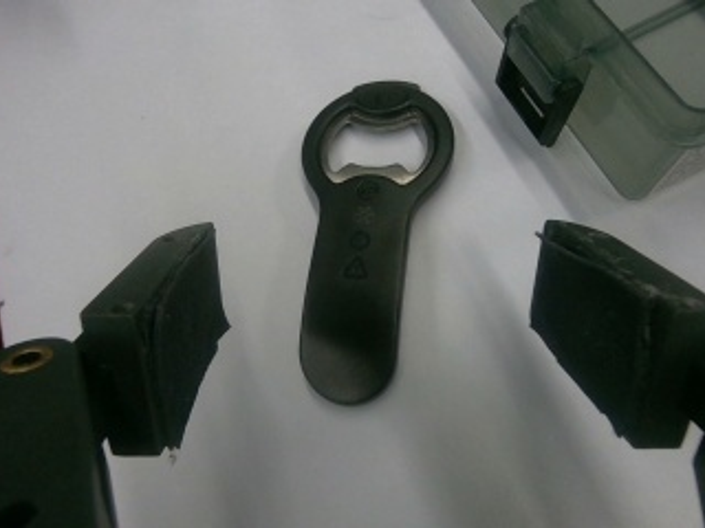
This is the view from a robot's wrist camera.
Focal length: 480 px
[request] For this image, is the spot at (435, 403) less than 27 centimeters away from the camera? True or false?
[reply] True.
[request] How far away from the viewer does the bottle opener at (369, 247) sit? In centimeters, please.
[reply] 13.0
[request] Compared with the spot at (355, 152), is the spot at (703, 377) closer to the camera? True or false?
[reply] True.
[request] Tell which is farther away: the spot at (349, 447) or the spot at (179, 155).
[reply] spot at (179, 155)
